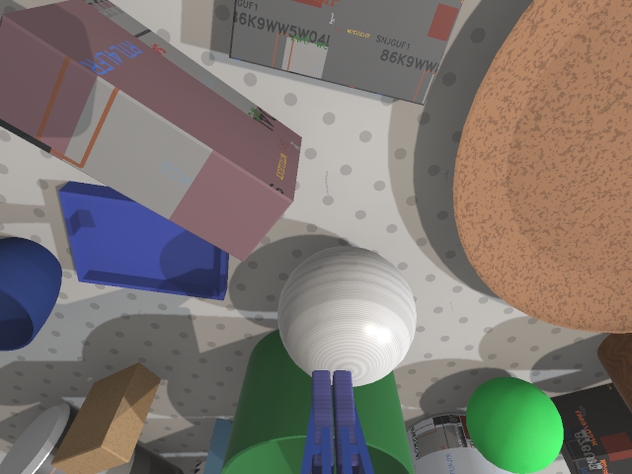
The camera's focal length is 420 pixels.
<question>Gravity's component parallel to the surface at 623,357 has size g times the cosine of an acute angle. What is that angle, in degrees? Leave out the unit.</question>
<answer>2</answer>
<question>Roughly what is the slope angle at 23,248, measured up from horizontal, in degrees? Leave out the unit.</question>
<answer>73</answer>
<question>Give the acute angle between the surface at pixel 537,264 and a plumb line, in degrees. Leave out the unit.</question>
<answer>70</answer>
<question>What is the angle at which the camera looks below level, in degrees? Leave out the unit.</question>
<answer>55</answer>
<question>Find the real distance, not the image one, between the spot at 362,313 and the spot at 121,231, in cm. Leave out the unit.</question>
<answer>13.6</answer>
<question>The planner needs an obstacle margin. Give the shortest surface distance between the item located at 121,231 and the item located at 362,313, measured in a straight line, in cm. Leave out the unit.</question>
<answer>3.5</answer>
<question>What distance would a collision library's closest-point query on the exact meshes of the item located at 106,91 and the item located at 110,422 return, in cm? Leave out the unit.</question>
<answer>16.5</answer>
